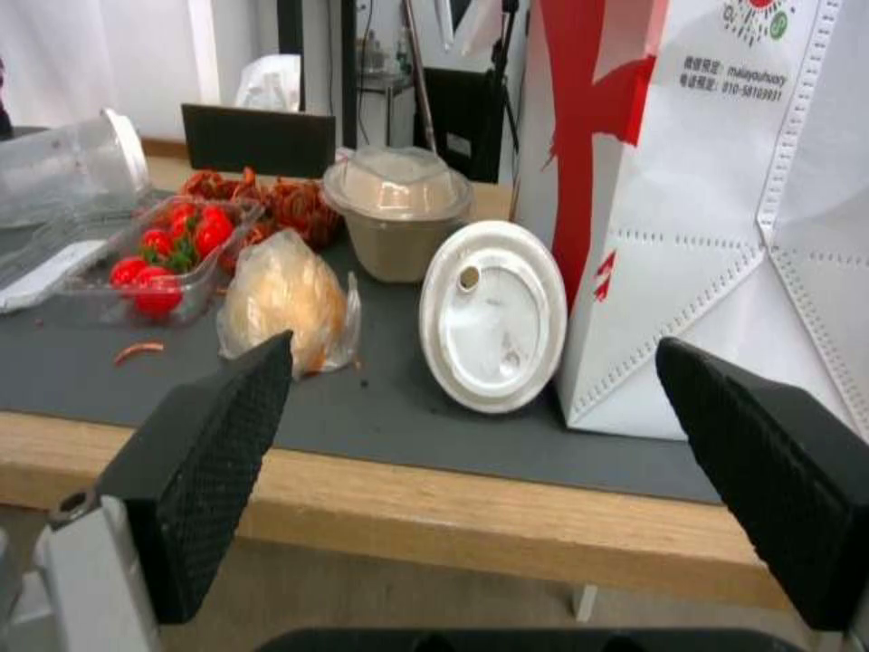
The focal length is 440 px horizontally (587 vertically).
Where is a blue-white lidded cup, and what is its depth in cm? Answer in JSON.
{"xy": [493, 318], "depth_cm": 27.0}
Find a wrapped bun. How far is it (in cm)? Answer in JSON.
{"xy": [287, 303], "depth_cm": 30.8}
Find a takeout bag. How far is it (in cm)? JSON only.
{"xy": [716, 191], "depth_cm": 22.9}
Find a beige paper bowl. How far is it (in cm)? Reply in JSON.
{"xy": [398, 213], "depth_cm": 38.2}
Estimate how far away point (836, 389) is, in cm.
26.7
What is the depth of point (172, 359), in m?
0.32
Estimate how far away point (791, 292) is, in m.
0.25
